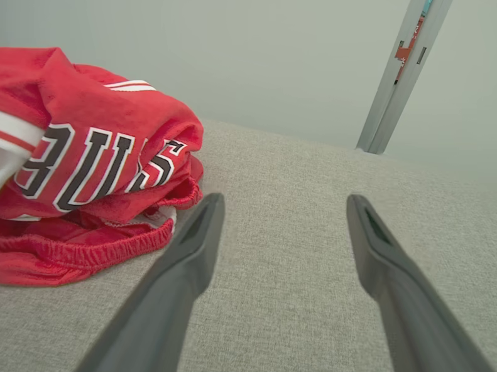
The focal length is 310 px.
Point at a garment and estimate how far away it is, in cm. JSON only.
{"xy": [51, 170], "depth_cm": 16.8}
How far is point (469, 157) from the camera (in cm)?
76.6
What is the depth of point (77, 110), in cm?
16.2
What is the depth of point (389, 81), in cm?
68.3
